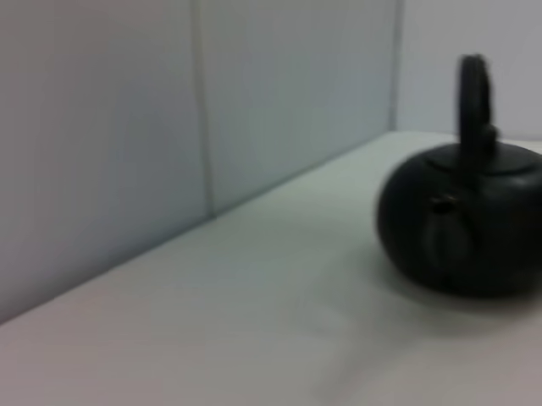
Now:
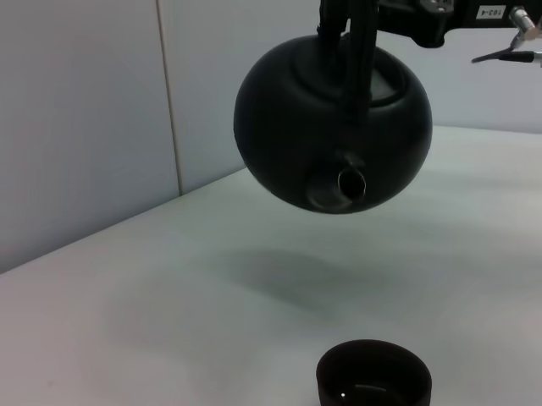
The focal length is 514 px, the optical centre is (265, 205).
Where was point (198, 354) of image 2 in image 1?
out of view
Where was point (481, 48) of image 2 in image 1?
out of view
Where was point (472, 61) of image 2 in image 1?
out of view
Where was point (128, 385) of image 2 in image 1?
out of view
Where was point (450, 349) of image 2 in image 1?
out of view
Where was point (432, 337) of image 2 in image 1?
out of view
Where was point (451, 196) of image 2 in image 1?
hidden
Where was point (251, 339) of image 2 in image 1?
out of view
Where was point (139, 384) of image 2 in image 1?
out of view
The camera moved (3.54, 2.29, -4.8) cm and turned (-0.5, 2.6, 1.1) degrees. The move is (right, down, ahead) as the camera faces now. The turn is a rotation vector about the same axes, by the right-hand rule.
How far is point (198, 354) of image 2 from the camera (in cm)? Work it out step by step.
In image 1: out of view, so can't triangulate
Depth by eye ≈ 30.2 cm
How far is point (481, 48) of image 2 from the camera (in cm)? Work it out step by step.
In image 1: out of view, so can't triangulate
Depth by eye ≈ 72.2 cm
